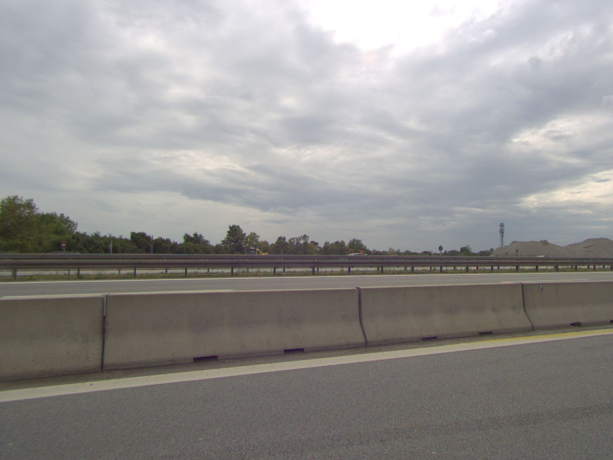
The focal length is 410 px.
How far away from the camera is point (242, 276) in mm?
16145

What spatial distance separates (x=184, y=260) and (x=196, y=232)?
61873 millimetres

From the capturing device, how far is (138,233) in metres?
57.9

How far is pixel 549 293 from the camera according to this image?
791cm

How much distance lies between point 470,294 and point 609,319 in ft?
11.7

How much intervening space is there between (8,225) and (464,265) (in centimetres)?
6283

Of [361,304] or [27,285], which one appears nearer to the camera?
[361,304]

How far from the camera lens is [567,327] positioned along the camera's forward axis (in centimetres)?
739

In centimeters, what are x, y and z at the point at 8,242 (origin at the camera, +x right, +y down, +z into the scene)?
(-3940, 161, 5375)

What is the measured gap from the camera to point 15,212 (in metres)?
60.9

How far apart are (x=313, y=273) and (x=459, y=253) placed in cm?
1010

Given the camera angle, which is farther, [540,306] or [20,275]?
[20,275]

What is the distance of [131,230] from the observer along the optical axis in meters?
57.9

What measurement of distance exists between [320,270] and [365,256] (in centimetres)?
523

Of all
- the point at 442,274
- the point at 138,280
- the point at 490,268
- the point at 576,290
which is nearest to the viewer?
the point at 576,290

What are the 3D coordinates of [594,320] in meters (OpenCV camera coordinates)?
(5.78, 1.75, 8.12)

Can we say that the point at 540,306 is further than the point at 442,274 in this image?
No

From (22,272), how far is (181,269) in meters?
6.61

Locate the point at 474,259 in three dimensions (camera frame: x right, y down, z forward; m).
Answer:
(9.84, 1.65, 23.84)

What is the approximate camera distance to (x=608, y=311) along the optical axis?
8.35 meters

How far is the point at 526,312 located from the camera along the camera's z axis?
7526 mm

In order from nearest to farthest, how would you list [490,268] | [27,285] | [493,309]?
[493,309] → [27,285] → [490,268]

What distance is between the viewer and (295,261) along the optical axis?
19.0 m
